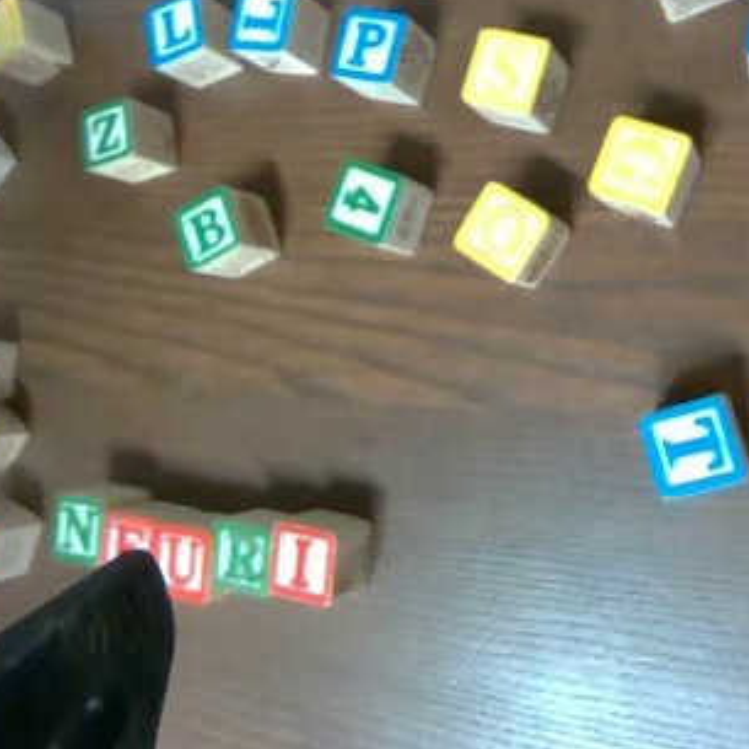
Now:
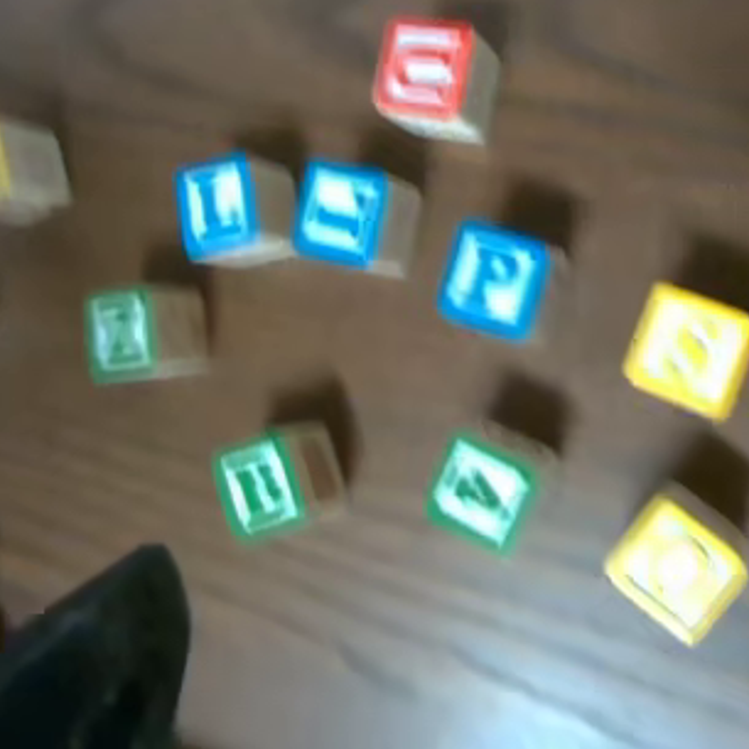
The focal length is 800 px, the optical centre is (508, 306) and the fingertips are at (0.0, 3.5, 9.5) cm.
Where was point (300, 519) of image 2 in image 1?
[239, 252]
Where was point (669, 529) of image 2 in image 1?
[498, 202]
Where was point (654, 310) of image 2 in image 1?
[480, 47]
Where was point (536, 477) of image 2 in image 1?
[407, 188]
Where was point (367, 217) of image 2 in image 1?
[279, 14]
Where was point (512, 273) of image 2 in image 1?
[381, 37]
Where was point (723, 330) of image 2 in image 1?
[528, 52]
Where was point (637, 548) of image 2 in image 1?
[475, 221]
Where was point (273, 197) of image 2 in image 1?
[217, 21]
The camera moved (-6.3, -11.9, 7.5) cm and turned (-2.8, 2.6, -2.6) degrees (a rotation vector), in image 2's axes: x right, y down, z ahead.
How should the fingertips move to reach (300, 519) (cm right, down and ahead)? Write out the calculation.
In image 1: (239, 252)
Lens distortion: small
With the camera's turn undone = (239, 252) rotated by (2.8, -2.6, 2.6) degrees = (200, 198)
Parallax in y = 198 - 519 = -321 px
Pixels from centre = 198 - 306 = -108 px
Depth = (focal length * move down - pixels from centre * move ahead) / parallax = (800 * (-11.9) - (-108) * 7.5) / (-321) = (-9520 - (-810)) / (-321) = -8710 / (-321) = 27.1 cm
Right of the camera = (x - centre x) * depth / focal length = (300 - 508) * 27.1 / 800 = -7.0 cm
Down from the camera = (y - centre y) * depth / focal length = (519 - 306) * 27.1 / 800 = 7.2 cm
From the fingertips = (right, down, depth) - fingertips = (-7.0, 7.2, 27.1) - (0.0, 3.5, 9.5) = (-7.0, 3.7, 17.6) cm
Between the fingers? no
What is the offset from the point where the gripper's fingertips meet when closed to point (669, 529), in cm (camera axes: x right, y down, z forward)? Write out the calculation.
In image 1: (498, 202)
Lens distortion: small
With the camera's turn undone = (498, 202) rotated by (2.8, -2.6, 2.6) degrees = (467, 161)
Parallax in y = 161 - 529 = -368 px
Pixels from centre = 161 - 306 = -145 px
Depth = (focal length * move down - pixels from centre * move ahead) / parallax = (800 * (-11.9) - (-145) * 7.5) / (-368) = (-9520 - (-1087.5)) / (-368) = -8432.5 / (-368) = 22.9 cm
Right of the camera = (x - centre x) * depth / focal length = (669 - 508) * 22.9 / 800 = 4.6 cm
Down from the camera = (y - centre y) * depth / focal length = (529 - 306) * 22.9 / 800 = 6.4 cm
From the fingertips = (right, down, depth) - fingertips = (4.6, 6.4, 22.9) - (0.0, 3.5, 9.5) = (4.6, 2.9, 13.4) cm
Between the fingers? no
